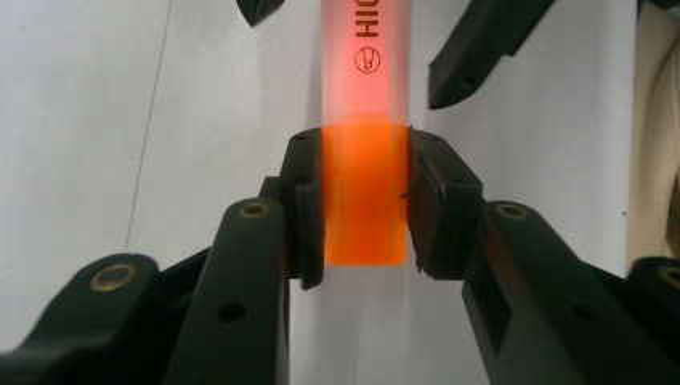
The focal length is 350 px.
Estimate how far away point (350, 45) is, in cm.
8.4
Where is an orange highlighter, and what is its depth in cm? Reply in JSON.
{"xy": [364, 132], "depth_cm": 8.6}
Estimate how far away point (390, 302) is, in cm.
13.7
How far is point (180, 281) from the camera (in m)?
0.07
